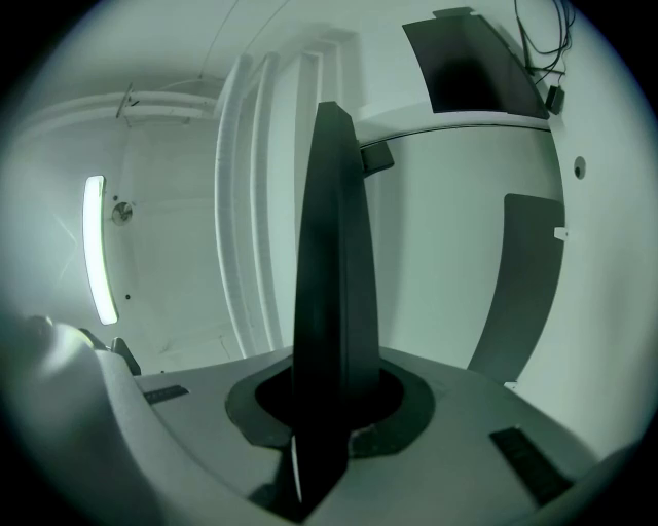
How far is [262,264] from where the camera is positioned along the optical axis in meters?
0.871

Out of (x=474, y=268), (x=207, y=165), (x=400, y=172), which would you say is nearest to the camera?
(x=474, y=268)

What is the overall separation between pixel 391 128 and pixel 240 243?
1.064m

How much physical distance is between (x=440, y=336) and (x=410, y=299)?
0.967 feet

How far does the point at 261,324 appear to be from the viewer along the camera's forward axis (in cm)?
92.9

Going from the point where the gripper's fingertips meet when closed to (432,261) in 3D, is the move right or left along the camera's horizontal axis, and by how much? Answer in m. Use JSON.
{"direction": "right", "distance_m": 0.550}

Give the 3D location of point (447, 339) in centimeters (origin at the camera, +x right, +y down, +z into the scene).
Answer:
(68.3, 43.0, 74.1)

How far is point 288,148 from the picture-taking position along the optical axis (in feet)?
2.707

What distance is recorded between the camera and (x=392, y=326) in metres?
0.984

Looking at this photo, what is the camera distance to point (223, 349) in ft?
5.439

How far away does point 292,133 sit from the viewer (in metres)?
0.797

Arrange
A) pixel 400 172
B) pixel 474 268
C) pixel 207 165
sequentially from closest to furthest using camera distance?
1. pixel 474 268
2. pixel 400 172
3. pixel 207 165

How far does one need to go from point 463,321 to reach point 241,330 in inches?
49.71

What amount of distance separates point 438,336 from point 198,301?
2203mm

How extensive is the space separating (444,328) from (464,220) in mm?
602

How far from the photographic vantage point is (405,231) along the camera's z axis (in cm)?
82.6

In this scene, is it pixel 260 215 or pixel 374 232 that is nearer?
pixel 260 215

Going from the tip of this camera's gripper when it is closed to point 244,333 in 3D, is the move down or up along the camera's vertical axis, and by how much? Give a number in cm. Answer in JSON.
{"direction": "down", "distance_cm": 35.0}

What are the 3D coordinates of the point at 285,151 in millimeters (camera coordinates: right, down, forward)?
(-295, -733, 832)

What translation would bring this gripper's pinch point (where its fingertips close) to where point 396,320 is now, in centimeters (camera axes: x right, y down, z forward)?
(43.5, 30.1, 85.2)

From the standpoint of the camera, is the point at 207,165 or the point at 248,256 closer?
the point at 248,256

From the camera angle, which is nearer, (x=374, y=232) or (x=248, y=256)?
(x=248, y=256)

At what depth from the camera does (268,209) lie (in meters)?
0.841

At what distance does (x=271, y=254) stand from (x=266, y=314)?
1.279 feet

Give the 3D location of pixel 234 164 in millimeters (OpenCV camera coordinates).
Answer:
(-513, -541, 658)

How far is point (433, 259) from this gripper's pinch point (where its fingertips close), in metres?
0.853

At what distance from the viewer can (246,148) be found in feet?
2.220
